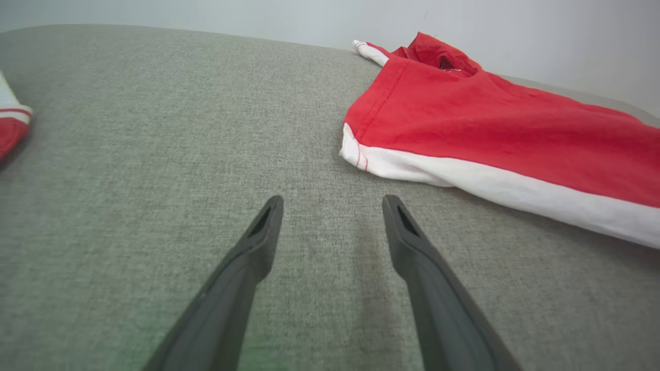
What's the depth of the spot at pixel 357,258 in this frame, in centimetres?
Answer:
11.1 cm
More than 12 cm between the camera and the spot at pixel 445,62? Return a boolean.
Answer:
true
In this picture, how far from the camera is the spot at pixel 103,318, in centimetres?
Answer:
8.2 cm
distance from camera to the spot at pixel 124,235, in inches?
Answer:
3.9 in
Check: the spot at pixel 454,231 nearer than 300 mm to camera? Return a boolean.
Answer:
true
